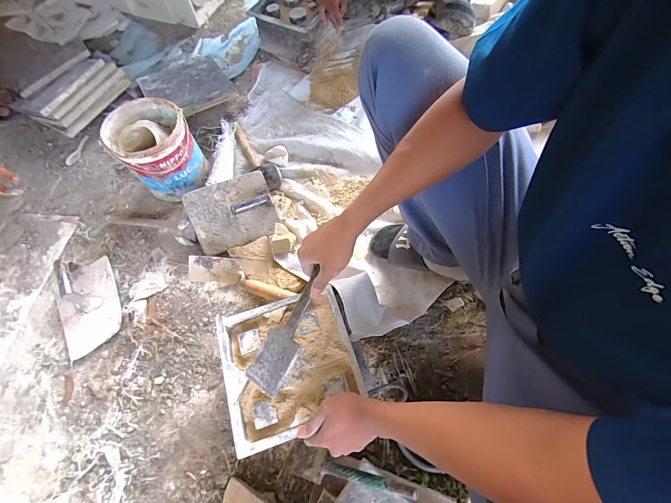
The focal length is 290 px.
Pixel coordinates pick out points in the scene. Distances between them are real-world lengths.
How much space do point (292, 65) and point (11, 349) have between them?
3.694 ft

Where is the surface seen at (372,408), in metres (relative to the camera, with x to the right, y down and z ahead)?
(0.055, 0.234, 0.426)

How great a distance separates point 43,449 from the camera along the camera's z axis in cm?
58.3

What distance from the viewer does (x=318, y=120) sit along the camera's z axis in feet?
2.92

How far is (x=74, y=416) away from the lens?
1.979 ft

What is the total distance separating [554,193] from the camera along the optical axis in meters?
0.28

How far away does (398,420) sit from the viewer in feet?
1.23

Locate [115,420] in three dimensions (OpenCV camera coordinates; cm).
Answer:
(-45.6, 35.1, 59.2)

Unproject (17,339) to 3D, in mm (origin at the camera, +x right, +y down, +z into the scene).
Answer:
(-746, 208, 670)

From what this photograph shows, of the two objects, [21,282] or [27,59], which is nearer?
[21,282]

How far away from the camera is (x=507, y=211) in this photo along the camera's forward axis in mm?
410

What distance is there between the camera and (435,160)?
0.38 meters

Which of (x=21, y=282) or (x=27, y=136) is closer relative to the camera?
(x=21, y=282)

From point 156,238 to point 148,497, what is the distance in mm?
561

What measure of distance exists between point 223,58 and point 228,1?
33.7 centimetres

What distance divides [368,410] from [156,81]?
1071mm

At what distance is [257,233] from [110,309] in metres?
0.39

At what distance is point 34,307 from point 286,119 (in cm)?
83.5

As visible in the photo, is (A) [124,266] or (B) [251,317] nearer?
(B) [251,317]

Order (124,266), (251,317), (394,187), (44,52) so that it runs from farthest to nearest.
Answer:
(44,52)
(124,266)
(251,317)
(394,187)

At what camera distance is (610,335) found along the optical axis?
0.799 feet

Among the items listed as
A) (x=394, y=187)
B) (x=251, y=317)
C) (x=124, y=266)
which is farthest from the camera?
(x=124, y=266)

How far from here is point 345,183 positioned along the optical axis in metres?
0.83
